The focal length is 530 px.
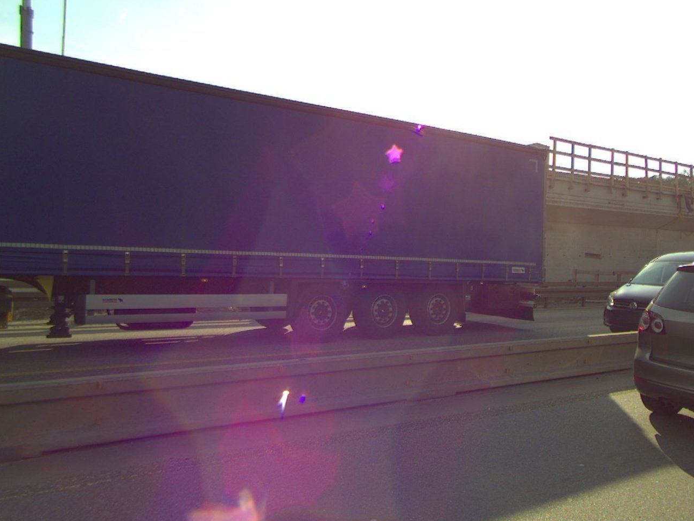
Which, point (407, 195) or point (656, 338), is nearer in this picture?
point (656, 338)

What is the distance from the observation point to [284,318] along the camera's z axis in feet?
37.0

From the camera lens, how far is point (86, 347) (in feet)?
25.4

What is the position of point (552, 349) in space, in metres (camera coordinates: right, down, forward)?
(2.67, 1.12, 6.87)

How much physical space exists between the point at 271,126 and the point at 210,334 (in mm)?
3761

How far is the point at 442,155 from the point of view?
10.5 m

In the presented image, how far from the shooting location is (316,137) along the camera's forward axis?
9145mm

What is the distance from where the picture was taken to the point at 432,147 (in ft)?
34.0

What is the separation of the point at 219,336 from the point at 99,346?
1.94 metres

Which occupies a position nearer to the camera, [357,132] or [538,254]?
[357,132]

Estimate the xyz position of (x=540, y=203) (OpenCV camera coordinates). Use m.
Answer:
(4.41, -1.24, 11.99)

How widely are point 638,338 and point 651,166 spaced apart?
25309 millimetres

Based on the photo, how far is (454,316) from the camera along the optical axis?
35.6 feet

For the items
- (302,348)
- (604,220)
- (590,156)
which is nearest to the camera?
(302,348)

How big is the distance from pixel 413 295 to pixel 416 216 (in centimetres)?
170

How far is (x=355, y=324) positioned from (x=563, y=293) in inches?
511

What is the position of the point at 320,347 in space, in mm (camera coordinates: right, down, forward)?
(-434, 1348, 8592)

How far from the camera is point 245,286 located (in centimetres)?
880

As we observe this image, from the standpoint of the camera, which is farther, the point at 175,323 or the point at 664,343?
the point at 175,323

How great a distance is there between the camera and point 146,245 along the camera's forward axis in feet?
25.7

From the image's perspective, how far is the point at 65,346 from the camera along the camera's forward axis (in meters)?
7.84

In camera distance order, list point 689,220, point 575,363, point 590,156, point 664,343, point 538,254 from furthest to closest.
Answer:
point 689,220
point 590,156
point 538,254
point 575,363
point 664,343

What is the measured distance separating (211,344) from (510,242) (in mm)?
6691
